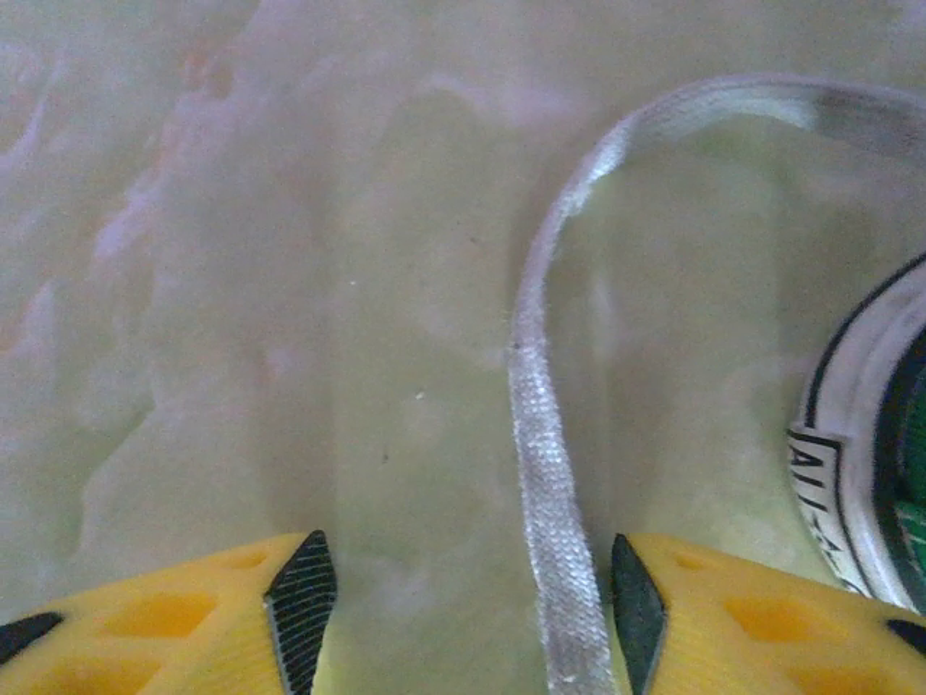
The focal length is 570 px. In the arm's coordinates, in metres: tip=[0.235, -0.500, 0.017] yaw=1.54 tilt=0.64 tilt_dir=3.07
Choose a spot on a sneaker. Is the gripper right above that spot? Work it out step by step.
Sneaker: pixel (857, 435)
Spot straight below the gripper: (469, 524)
Gap right in the image ≈ 0.055 m
Gap up in the image ≈ 0.016 m
Image right, in the arm's axes = (cos(yaw), sin(yaw)) = (cos(1.54), sin(1.54)) = (0.031, 1.000)
Image up, in the arm's axes = (-sin(yaw), cos(yaw)) = (-1.000, 0.031)
Move = gap right × image right + gap up × image up = 0.055 × (0.031, 1.000) + 0.016 × (-1.000, 0.031) = (-0.014, 0.055) m
New position = tip + move = (0.235, -0.500) + (-0.014, 0.055) = (0.221, -0.445) m
Length of the move = √((-0.014)² + 0.055²) = 0.057 m
Lined up (within 0.02 m)? 0.057 ≥ 0.02, so no
